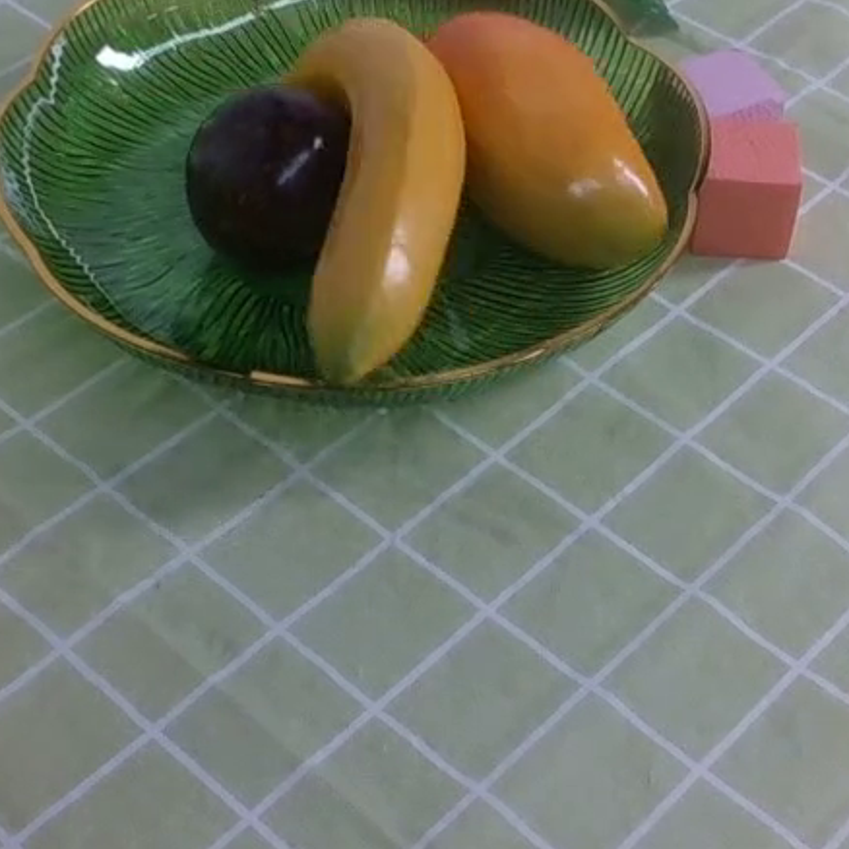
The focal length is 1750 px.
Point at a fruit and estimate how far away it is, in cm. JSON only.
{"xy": [566, 192], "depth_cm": 54.8}
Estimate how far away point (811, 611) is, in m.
0.496
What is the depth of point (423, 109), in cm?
56.3
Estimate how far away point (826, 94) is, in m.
0.671
